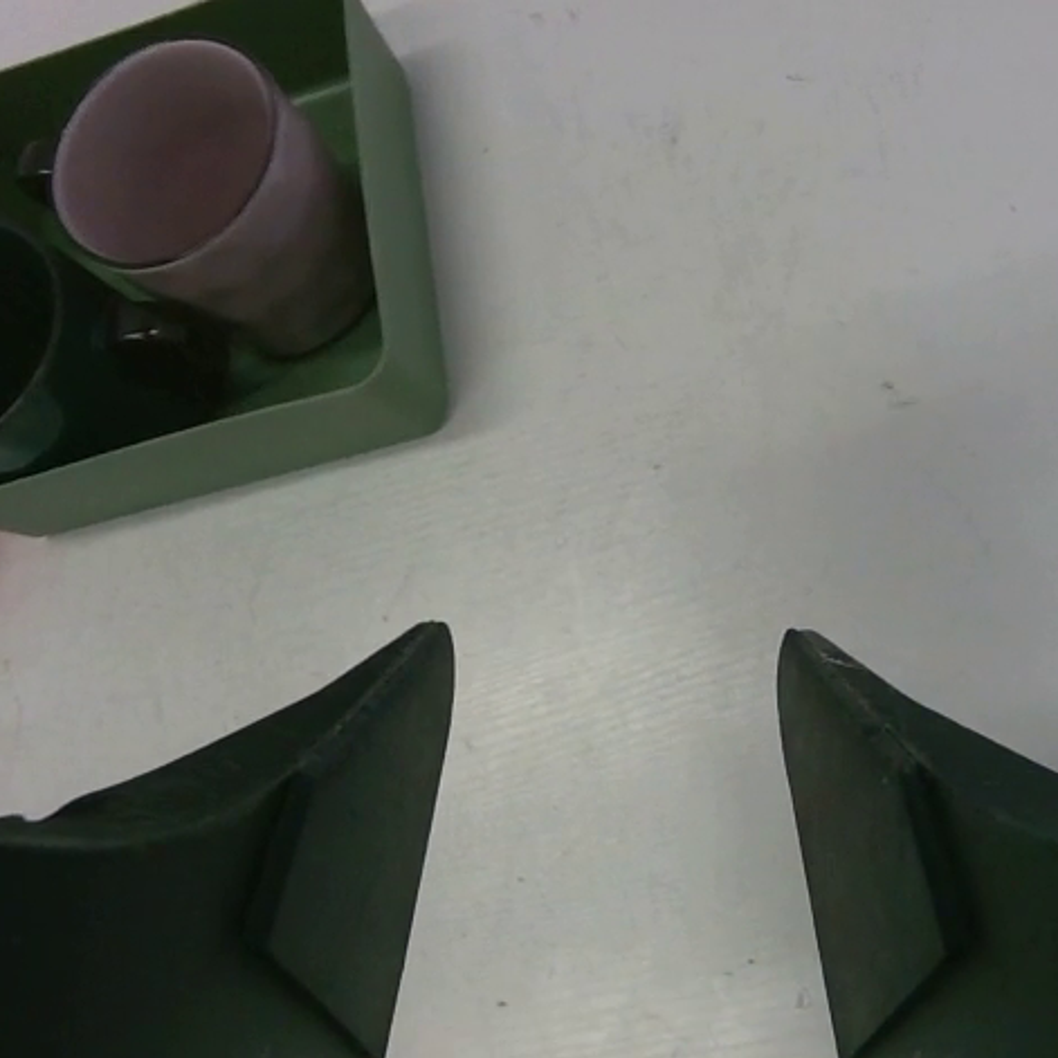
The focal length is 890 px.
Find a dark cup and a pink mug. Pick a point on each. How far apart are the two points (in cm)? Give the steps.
Dark cup: pixel (41, 369), depth ≈ 28.9 cm
Pink mug: pixel (192, 178), depth ≈ 30.7 cm
Offset in the image plane ≈ 8.1 cm
Depth offset = 30.7 − 28.9 = 1.8 cm
Distance = √(offset in the image plane² + depth offset²) = √(8.1² + 1.8²) = 8.3 cm
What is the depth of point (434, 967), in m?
0.306
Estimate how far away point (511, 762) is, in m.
0.315
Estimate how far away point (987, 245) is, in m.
0.317
